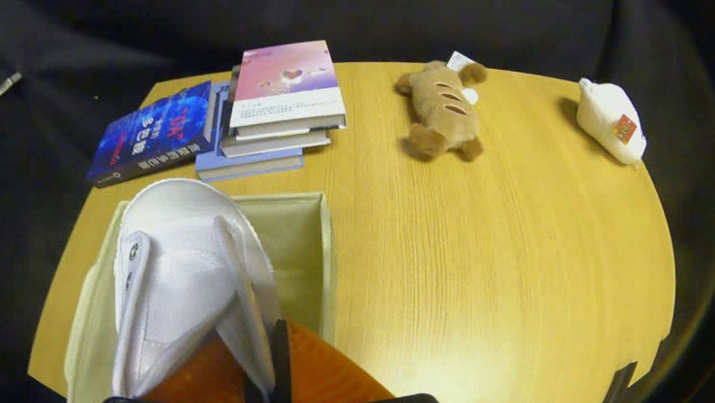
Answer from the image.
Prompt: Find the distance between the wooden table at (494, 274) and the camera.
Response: Approx. 37.6 cm

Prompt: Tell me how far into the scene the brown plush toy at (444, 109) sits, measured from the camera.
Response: Approx. 45.5 cm

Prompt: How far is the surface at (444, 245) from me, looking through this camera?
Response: Approx. 40.0 cm

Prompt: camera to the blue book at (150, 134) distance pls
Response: Approx. 44.2 cm

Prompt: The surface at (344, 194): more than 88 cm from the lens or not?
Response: No

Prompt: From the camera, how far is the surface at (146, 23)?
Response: Approx. 50.6 cm

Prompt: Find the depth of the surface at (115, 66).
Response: Approx. 58.9 cm

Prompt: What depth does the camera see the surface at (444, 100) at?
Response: Approx. 46.5 cm

